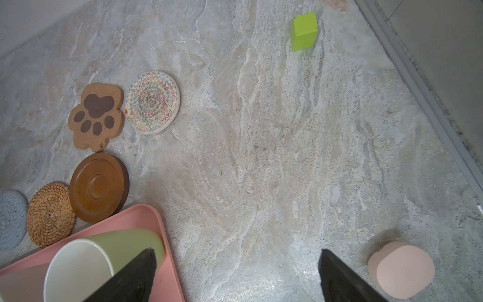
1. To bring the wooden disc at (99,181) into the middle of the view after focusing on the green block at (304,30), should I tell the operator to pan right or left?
left
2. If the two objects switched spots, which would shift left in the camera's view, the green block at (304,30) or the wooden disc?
the green block
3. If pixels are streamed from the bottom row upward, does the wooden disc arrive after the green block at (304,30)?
no
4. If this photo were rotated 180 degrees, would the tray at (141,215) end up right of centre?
yes
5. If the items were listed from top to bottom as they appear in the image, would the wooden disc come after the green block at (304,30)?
yes
